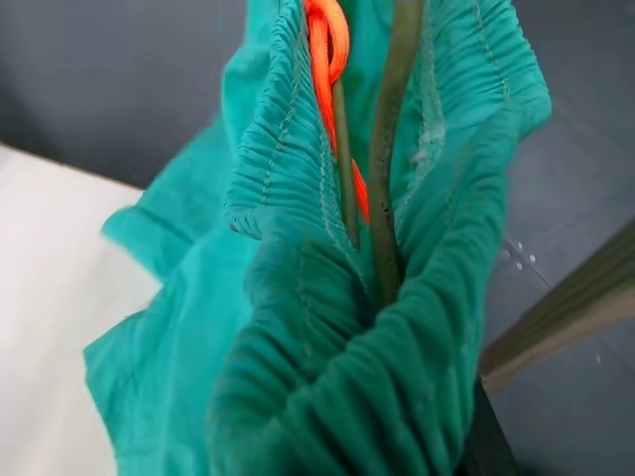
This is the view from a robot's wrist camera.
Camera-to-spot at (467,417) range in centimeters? Roughly 6.6 cm.
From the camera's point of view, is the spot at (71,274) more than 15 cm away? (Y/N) Y
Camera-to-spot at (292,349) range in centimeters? 7.6 cm or so.
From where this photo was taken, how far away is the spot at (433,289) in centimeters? The spot at (433,289) sits about 7.2 cm away.
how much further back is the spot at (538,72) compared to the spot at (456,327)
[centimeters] 2.4 cm farther.
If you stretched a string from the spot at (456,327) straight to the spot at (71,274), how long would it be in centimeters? 34.0 cm
